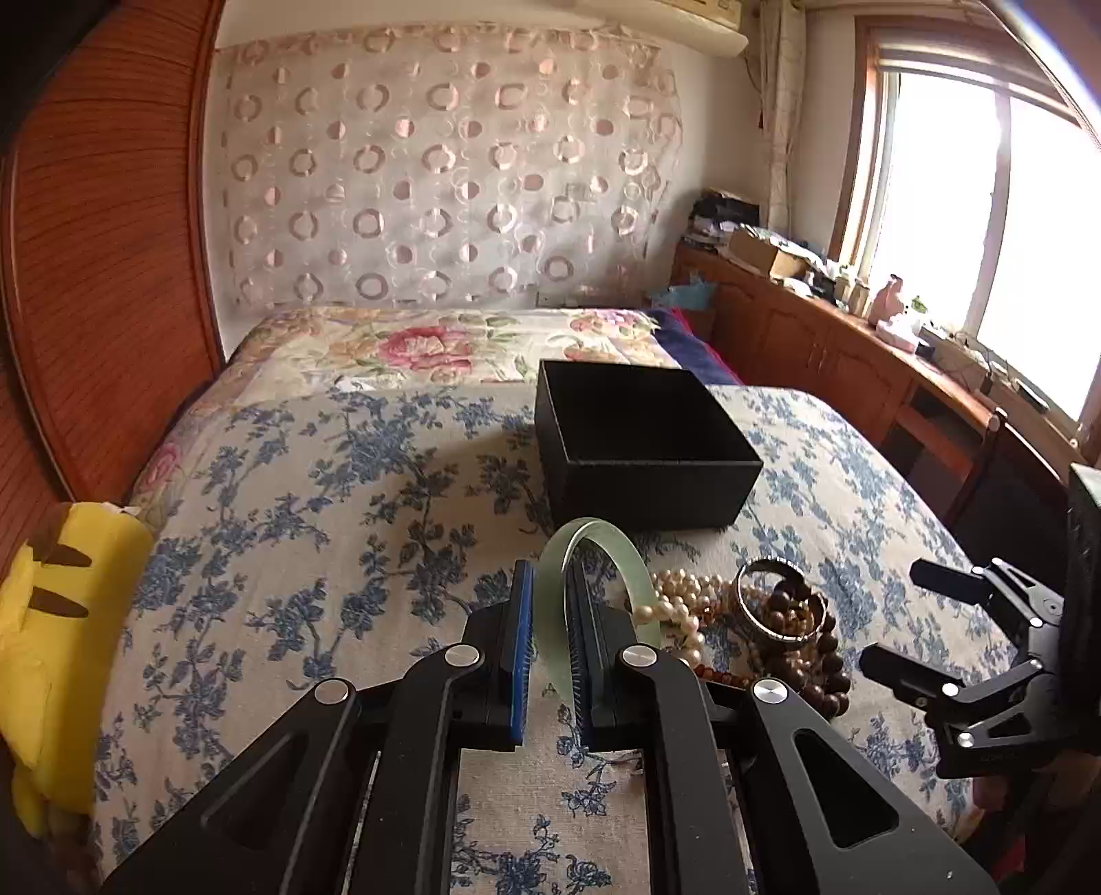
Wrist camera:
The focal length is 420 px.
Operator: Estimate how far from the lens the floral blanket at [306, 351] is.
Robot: ~1007 millimeters
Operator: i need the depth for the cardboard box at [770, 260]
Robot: ~1462 millimeters
